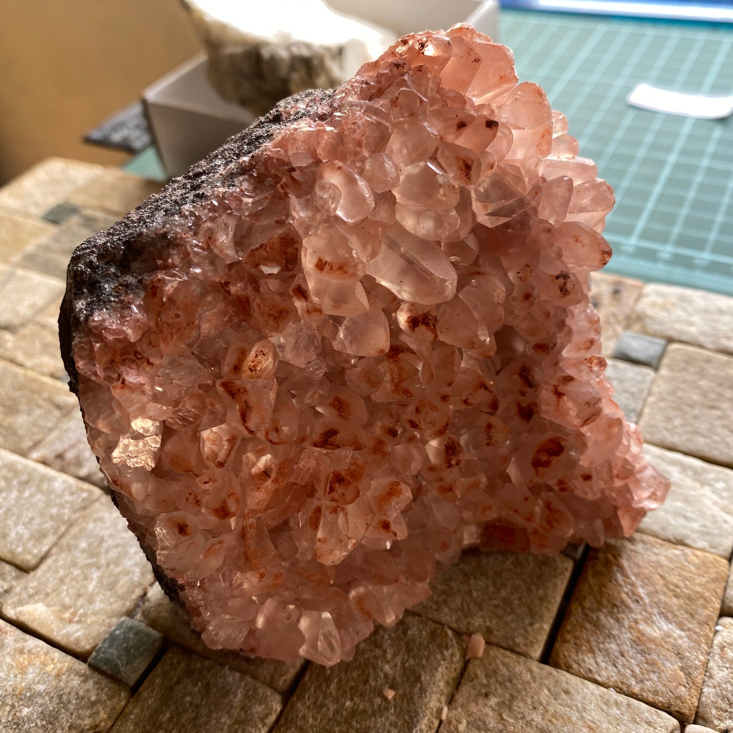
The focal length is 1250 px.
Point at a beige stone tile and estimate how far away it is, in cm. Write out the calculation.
Location: (644, 621)
Edges: (622, 693), (668, 543)
Apparent size = √((668 − 622)² + (693 − 543)²) = 157 px
Physical size ≈ 3.5 cm
Depth = focal length × physical size ÷ apparent size = 1250 × 3.5 ÷ 157 = 27.9 cm
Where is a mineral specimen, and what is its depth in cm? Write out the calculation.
Location: (359, 351)
Edges: (183, 602), (544, 96)
Apparent size = √((544 − 183)² + (602 − 96)²) = 622 px
Physical size ≈ 12.1 cm
Depth = focal length × physical size ÷ apparent size = 1250 × 12.1 ÷ 622 = 24.3 cm
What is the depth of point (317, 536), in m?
0.25
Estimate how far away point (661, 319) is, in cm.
35.9
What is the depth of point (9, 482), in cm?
32.2
